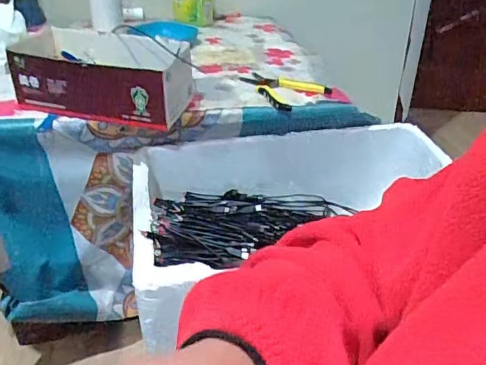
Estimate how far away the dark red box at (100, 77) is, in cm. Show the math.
Opposite edges: (6, 60), (194, 87)
Real span ~ 29.9 cm
Span in the image = sqrt((194 - 6)**2 + (87 - 60)**2) = 190 px
Focal length ~ 500 px
Depth = focal length * real span / span in the image = 500 * 29.9 / 190 = 78.7 cm
